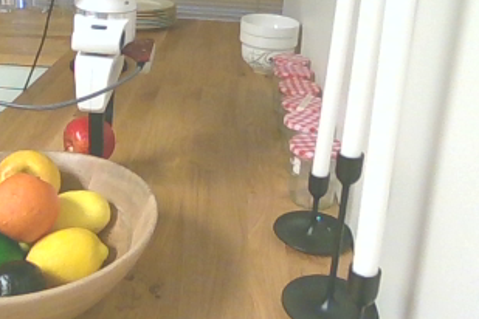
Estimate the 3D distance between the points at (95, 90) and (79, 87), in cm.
2.1
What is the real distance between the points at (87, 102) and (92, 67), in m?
0.05
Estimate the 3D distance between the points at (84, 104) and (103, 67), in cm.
5.6
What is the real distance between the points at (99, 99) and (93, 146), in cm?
11.5
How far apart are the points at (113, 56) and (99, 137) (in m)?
0.14
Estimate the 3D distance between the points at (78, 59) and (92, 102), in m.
0.06
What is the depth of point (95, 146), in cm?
88.8
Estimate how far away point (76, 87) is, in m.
0.80
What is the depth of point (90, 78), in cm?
79.2
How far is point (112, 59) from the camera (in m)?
0.80
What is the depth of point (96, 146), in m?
0.89
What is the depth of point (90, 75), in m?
0.79
